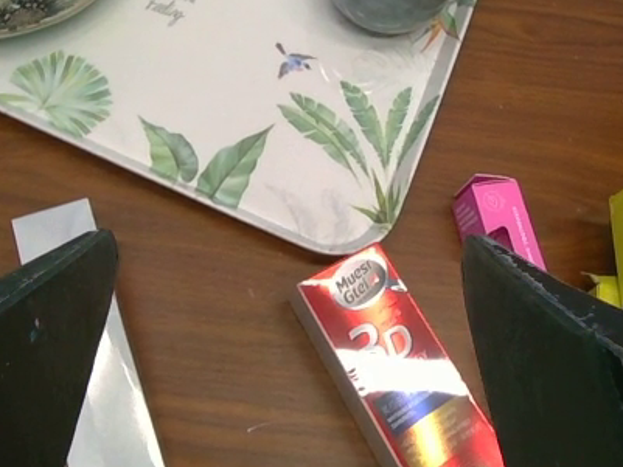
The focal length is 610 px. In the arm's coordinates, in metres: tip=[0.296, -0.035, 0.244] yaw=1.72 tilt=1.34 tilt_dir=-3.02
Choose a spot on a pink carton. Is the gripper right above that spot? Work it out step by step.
Pink carton: at (488, 208)
Spot straight below the gripper: (245, 379)
Error right in the picture ≈ 0.146 m
Error up in the picture ≈ 0.099 m
Picture right, in the arm's axes = (cos(yaw), sin(yaw)) = (cos(1.72), sin(1.72)) = (-0.149, 0.989)
Picture up, in the arm's axes = (-sin(yaw), cos(yaw)) = (-0.989, -0.149)
Move = error right * picture right + error up * picture up = 0.146 * (-0.149, 0.989) + 0.099 * (-0.989, -0.149) = (-0.120, 0.130) m
Goal = tip + move = (0.296, -0.035) + (-0.120, 0.130) = (0.176, 0.095) m
Distance to move = sqrt((-0.120)^2 + 0.130^2) = 0.177 m
Lined up (within 0.02 m)? 0.177 >= 0.02, so no
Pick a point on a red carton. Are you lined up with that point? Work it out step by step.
Red carton: at (432, 441)
Spot straight below the gripper: (245, 379)
Error right in the picture ≈ 0.097 m
Error up in the picture ≈ -0.034 m
Picture right, in the arm's axes = (cos(yaw), sin(yaw)) = (cos(1.72), sin(1.72)) = (-0.149, 0.989)
Picture up, in the arm's axes = (-sin(yaw), cos(yaw)) = (-0.989, -0.149)
Move = error right * picture right + error up * picture up = 0.097 * (-0.149, 0.989) + (-0.034) * (-0.989, -0.149) = (0.019, 0.101) m
Goal = tip + move = (0.296, -0.035) + (0.019, 0.101) = (0.315, 0.066) m
Distance to move = sqrt(0.019^2 + 0.101^2) = 0.103 m
Lined up (within 0.02 m)? 0.103 >= 0.02, so no
